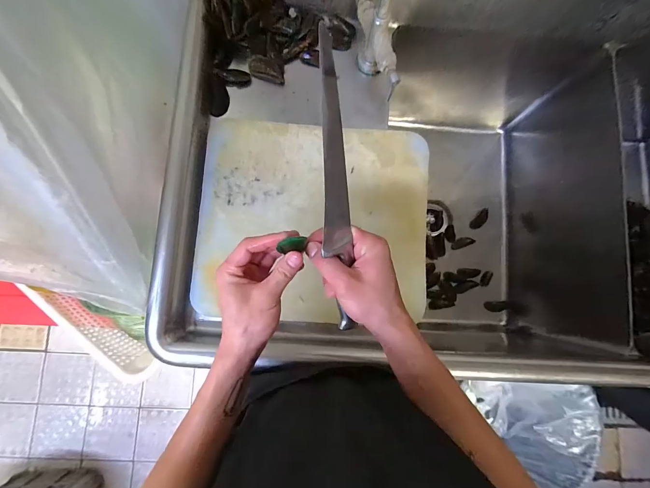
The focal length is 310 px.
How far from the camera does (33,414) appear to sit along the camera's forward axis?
4.029 feet

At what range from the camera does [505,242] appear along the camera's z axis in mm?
890

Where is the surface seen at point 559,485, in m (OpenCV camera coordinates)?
(0.647, 0.665, 0.850)

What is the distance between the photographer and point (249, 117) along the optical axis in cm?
58.3

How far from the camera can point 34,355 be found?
1254 millimetres

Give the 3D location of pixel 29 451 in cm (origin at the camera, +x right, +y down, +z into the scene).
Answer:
(-115.7, 81.1, 120.8)

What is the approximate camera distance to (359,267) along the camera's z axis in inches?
12.64

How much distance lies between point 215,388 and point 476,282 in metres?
0.778

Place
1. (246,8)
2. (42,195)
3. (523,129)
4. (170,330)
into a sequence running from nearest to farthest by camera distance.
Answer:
(42,195) < (170,330) < (246,8) < (523,129)

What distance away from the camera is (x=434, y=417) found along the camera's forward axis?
31.3cm

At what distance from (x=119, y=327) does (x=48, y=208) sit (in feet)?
1.531

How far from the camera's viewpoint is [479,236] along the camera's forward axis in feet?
3.027

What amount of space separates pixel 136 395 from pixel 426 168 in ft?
4.580

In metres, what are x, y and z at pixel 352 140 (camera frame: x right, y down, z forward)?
(0.050, -0.185, 0.553)

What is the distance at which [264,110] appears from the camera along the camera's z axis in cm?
58.9

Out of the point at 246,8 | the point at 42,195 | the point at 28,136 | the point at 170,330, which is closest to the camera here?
the point at 28,136

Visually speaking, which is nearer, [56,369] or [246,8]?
[246,8]

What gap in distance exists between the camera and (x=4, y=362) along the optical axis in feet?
4.102

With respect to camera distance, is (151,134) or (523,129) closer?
(151,134)

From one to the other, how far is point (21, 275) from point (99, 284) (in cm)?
8.0

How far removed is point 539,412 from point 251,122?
112.1 centimetres

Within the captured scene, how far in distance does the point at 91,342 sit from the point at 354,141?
67.6 centimetres

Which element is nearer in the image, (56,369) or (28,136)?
(28,136)
